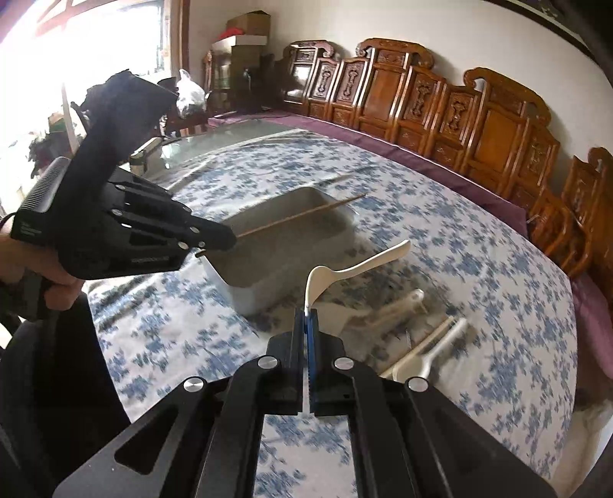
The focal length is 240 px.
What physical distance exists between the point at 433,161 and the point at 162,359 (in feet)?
4.246

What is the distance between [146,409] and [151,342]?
8.4 cm

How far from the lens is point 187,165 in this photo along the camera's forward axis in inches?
22.17

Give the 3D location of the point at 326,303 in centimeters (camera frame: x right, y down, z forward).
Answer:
(2.5, 5.1, 26.6)

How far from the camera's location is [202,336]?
24.4 cm

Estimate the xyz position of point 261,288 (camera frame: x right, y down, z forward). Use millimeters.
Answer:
(-46, 31, 241)

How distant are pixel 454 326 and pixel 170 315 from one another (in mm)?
372

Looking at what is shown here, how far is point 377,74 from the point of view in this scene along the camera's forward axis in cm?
105.9

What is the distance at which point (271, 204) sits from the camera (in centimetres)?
34.9

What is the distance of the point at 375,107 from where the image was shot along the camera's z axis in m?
1.165

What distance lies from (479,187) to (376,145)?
22.18 inches

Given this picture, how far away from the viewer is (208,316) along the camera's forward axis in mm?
263

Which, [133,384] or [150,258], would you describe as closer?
[150,258]

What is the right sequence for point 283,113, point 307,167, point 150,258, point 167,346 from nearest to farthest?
point 150,258, point 167,346, point 307,167, point 283,113

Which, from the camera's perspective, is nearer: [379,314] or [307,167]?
[379,314]

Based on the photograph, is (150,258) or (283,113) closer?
(150,258)

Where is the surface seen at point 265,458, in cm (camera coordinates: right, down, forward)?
(-3.6, 18.4, 15.7)

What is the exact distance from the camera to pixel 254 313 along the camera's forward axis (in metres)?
0.265

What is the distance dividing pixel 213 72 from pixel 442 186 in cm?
198.3

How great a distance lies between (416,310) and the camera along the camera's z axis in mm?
282

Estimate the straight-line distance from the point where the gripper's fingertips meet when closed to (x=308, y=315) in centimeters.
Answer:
1.5

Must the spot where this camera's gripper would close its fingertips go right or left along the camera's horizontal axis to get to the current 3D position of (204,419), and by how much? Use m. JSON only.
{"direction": "left", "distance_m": 0.033}

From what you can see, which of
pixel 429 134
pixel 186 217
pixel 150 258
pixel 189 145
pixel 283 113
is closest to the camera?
pixel 150 258

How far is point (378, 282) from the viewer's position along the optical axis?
0.314 meters

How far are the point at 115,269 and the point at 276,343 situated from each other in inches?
3.70

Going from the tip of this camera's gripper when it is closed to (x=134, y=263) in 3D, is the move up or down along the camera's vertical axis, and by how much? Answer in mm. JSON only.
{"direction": "up", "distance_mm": 34}

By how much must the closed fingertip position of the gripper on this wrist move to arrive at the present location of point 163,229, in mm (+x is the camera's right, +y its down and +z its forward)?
(-92, -55, 2)
